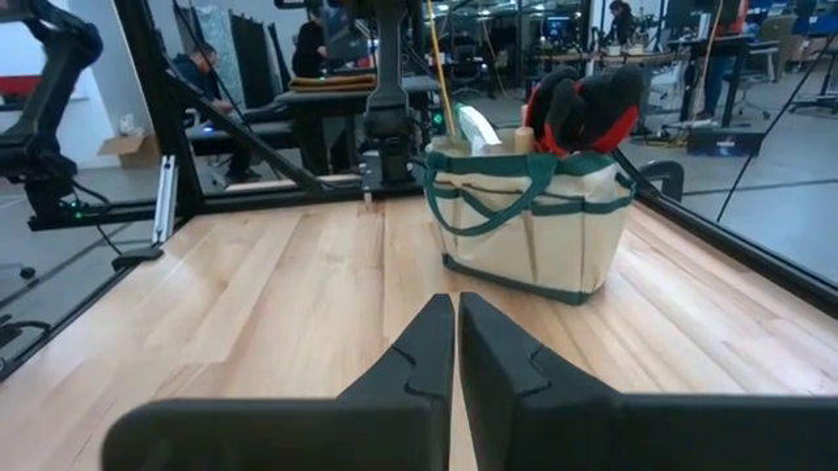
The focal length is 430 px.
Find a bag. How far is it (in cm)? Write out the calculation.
Position in the image: (528, 209)
Opposite edges: (436, 219), (620, 231)
Span in pixels = sqrt((620 - 436)^2 + (231 - 219)^2) = 184 px
Real span: about 17.5 cm
Distance from the camera = focal length * real span / span in pixels = 430 * 17.5 / 184 = 40.9 cm
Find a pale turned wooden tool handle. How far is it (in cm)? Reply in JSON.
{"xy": [525, 135], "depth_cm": 36.5}
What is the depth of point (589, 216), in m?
0.36
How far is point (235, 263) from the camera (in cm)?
54.9
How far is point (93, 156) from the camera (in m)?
4.97
